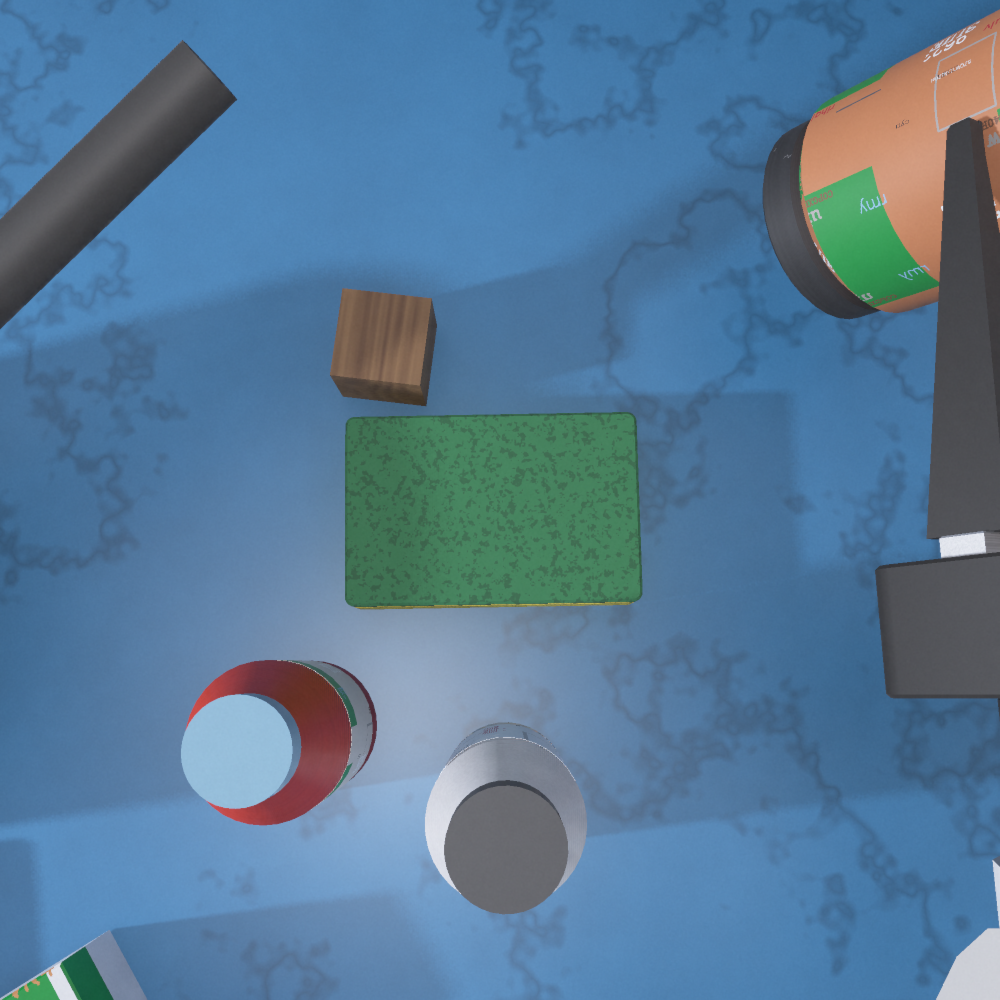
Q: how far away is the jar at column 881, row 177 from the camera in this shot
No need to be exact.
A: 32 centimetres
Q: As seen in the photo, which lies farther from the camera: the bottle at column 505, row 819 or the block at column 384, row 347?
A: the block
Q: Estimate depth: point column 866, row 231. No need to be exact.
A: 33 centimetres
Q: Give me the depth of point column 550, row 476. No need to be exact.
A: 40 centimetres
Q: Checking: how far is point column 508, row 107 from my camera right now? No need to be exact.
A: 45 centimetres
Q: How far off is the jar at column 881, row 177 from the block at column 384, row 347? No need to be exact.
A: 18 centimetres
